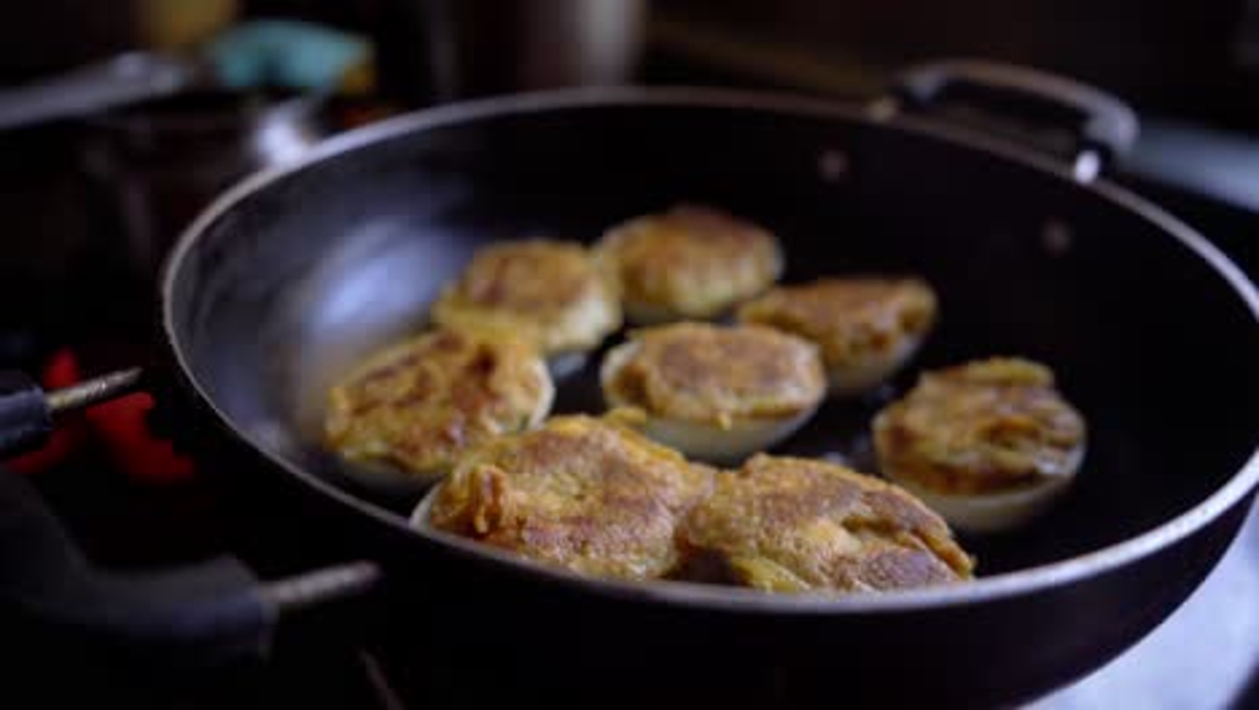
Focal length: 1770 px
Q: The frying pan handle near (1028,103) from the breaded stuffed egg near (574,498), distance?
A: 20.3 cm
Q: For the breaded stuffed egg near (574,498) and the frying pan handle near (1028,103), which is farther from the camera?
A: the frying pan handle
